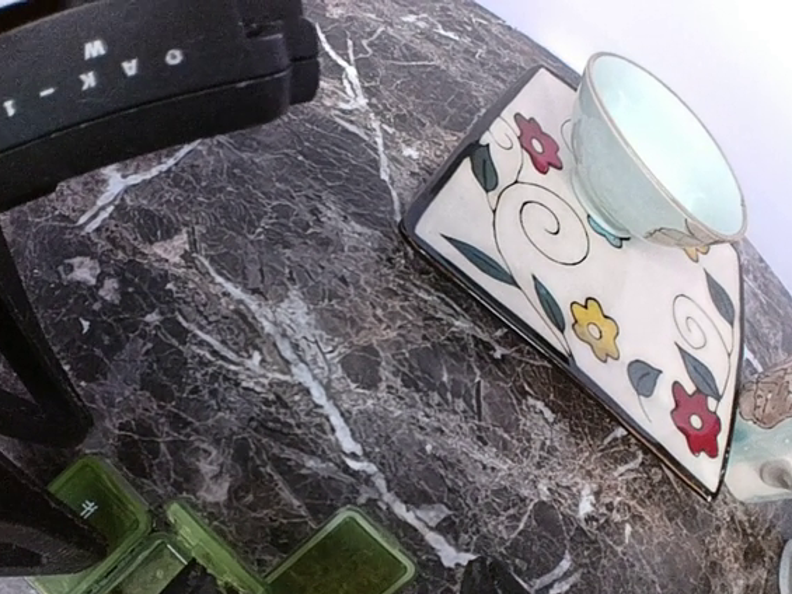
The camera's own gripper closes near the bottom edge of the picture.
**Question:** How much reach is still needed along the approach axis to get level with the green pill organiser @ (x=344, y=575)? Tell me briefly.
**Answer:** 2.0 cm more.

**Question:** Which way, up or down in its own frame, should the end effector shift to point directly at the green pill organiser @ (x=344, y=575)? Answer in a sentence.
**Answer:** Move the gripper down.

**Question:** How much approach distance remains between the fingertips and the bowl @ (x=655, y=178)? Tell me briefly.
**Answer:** 11.5 cm ahead.

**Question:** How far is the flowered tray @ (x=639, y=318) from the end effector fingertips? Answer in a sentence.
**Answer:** The flowered tray @ (x=639, y=318) is 20.7 cm away.

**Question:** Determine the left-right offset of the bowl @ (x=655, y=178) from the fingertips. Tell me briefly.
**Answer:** Roughly 12.9 cm right for the bowl @ (x=655, y=178).

